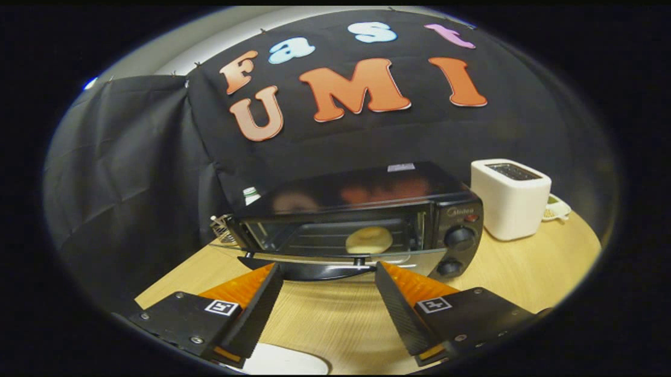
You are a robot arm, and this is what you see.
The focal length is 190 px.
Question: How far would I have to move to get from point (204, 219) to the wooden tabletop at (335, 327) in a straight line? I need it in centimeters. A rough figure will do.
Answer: 111

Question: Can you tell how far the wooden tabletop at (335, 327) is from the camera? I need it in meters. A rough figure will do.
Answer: 0.22

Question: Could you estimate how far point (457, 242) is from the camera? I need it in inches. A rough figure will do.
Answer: 7

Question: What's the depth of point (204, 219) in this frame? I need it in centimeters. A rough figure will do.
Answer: 99

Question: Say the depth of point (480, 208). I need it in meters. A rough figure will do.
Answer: 0.17

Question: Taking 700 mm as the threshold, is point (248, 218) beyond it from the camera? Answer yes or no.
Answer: No

